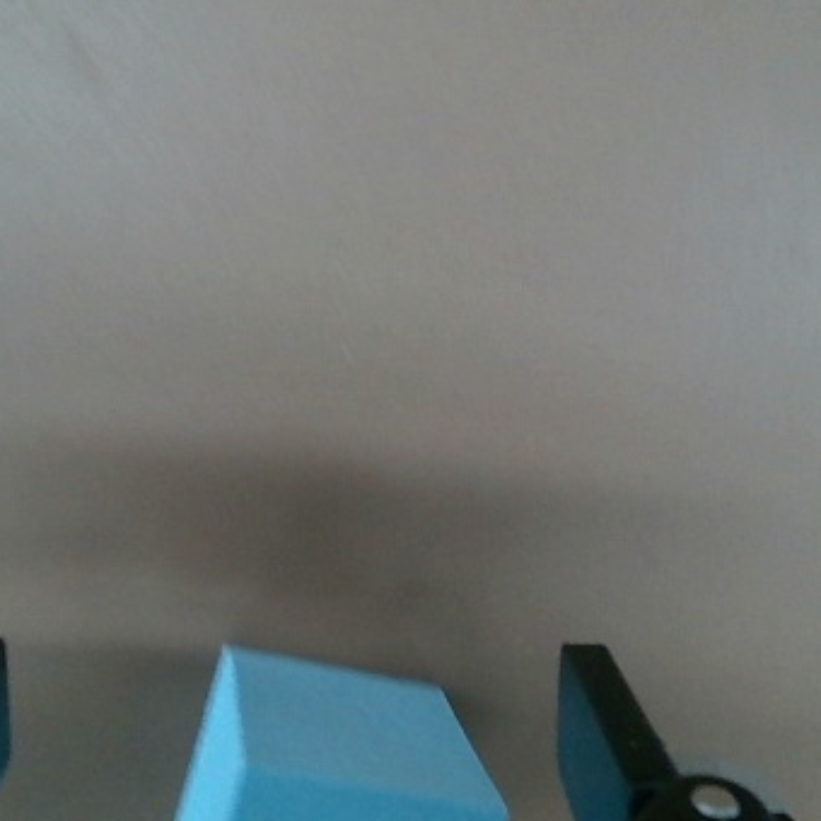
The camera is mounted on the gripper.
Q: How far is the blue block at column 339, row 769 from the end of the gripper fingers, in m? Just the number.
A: 0.035
